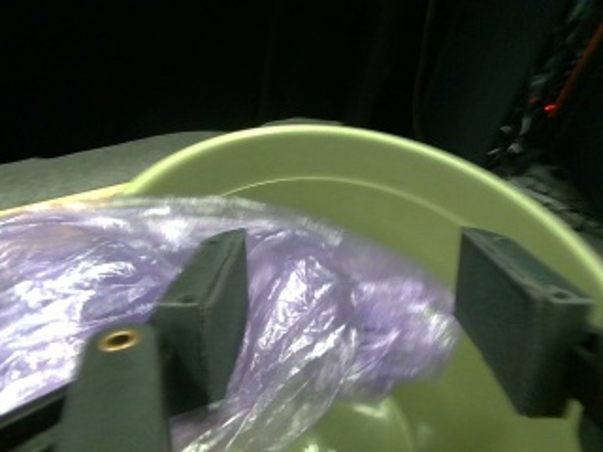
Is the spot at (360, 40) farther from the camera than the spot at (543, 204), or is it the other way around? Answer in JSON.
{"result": "spot at (543, 204)"}
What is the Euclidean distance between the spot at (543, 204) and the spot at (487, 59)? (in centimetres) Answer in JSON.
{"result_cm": 72}
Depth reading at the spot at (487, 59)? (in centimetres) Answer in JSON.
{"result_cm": 138}
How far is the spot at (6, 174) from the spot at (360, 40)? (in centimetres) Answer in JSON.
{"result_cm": 119}
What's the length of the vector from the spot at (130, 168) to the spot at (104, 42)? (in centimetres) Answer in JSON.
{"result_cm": 37}
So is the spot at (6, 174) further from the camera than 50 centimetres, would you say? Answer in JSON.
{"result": true}
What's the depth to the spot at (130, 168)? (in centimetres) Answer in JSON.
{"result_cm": 132}
